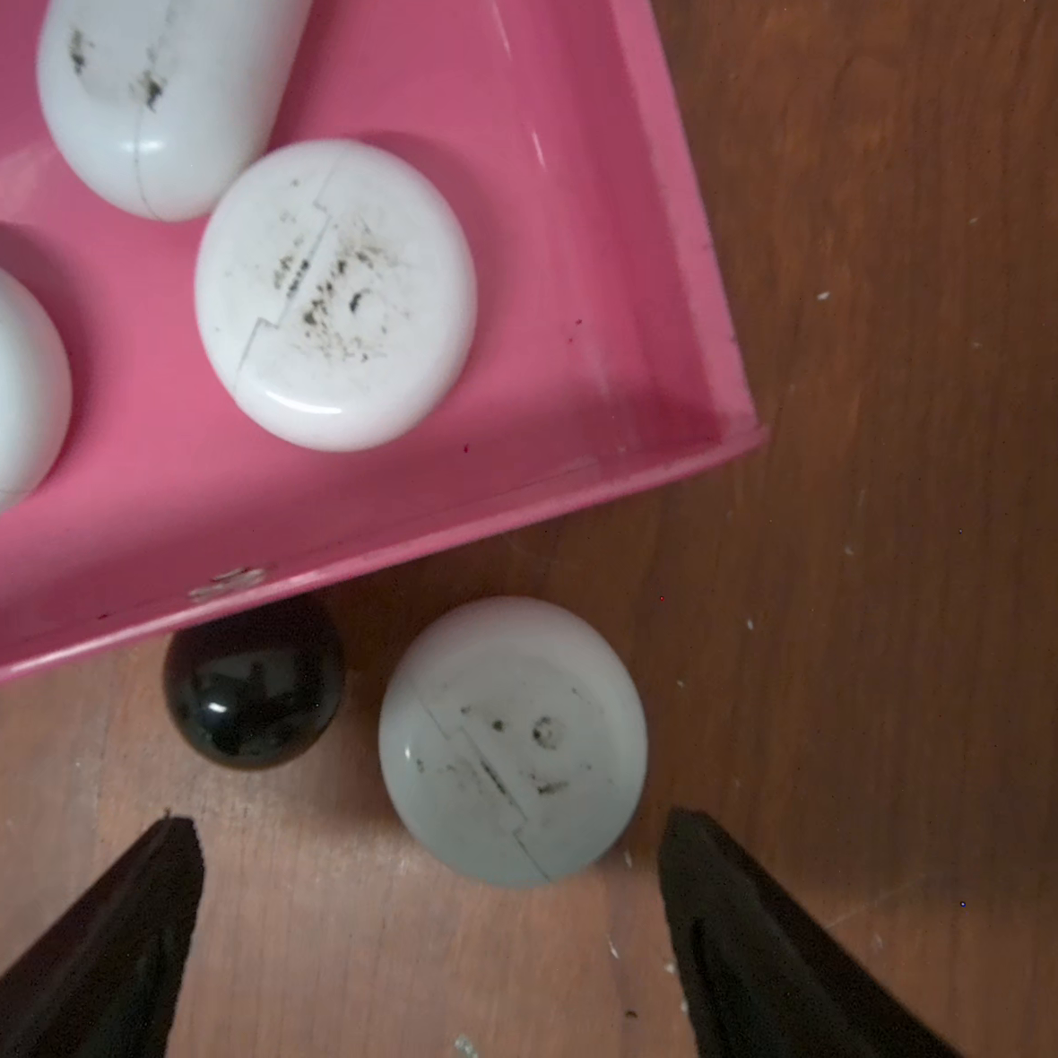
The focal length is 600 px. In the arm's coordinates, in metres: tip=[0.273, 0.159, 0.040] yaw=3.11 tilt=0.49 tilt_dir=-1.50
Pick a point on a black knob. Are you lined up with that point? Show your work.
Black knob: pixel (251, 667)
Spot straight below the gripper: (448, 817)
Gap right in the picture ≈ -0.032 m
Gap up in the picture ≈ 0.027 m
Picture right, in the arm's axes = (cos(yaw), sin(yaw)) = (cos(3.11), sin(3.11)) = (-1.000, 0.032)
Picture up, in the arm's axes = (-sin(yaw), cos(yaw)) = (-0.032, -1.000)
Move = gap right * picture right + gap up * picture up = -0.032 * (-1.000, 0.032) + 0.027 * (-0.032, -1.000) = (0.031, -0.028) m
Goal = tip + move = (0.273, 0.159) + (0.031, -0.028) = (0.304, 0.131) m
Distance to move = sqrt(0.031^2 + (-0.028)^2) = 0.042 m
Lined up (within 0.02 m)? 0.042 >= 0.02, so no
